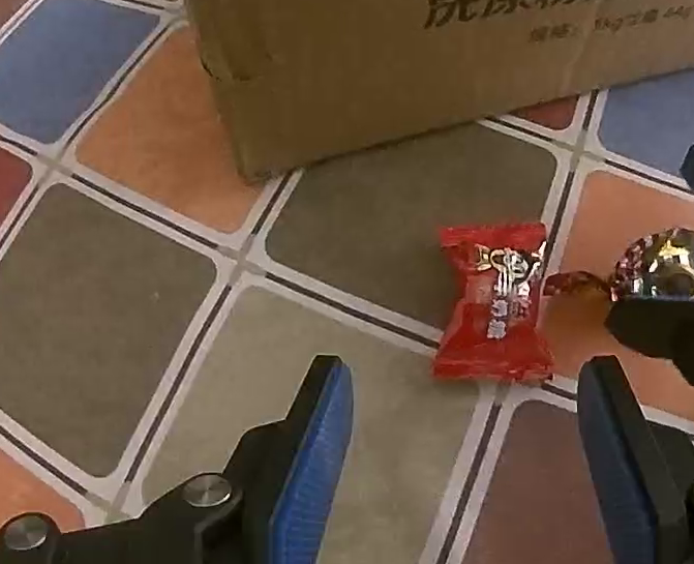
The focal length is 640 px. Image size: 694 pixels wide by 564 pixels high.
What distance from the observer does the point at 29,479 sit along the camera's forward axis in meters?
0.147

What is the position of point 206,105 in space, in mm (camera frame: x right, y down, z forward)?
(-47, -55, 197)

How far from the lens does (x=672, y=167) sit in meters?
0.177

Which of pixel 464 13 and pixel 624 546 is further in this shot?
pixel 464 13

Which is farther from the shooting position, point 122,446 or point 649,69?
point 649,69

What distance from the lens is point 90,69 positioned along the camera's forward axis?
0.209 m

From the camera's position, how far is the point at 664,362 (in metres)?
0.150

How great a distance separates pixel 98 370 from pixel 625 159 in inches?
6.48

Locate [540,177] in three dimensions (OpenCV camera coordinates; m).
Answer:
(0.056, -0.030, 0.178)

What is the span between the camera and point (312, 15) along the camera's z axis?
127 millimetres

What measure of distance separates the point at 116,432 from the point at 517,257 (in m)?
0.111

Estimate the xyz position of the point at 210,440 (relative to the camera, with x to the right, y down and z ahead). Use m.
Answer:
(-0.034, 0.039, 0.151)

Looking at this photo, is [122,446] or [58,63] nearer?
[122,446]

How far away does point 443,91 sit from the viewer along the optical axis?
165mm

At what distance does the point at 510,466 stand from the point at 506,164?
0.088 metres

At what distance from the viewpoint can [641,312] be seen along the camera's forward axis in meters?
0.127

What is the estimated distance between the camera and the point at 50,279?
17.2 cm

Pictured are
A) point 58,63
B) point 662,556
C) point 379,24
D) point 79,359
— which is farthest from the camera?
point 58,63

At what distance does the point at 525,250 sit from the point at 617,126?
0.064m

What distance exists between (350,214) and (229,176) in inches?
1.52

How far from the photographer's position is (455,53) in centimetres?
15.1

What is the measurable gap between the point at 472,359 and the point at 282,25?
87 mm

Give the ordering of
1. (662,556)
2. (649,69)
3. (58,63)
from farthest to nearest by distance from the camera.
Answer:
(58,63) > (649,69) > (662,556)
